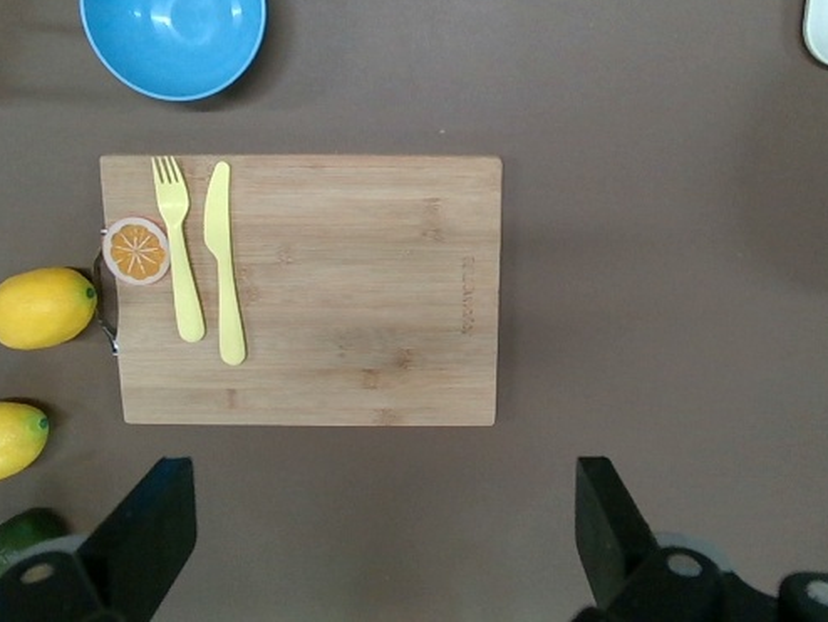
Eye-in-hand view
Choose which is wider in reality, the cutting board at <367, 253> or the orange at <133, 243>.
The cutting board.
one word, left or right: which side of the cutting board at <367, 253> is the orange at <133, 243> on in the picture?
Left.
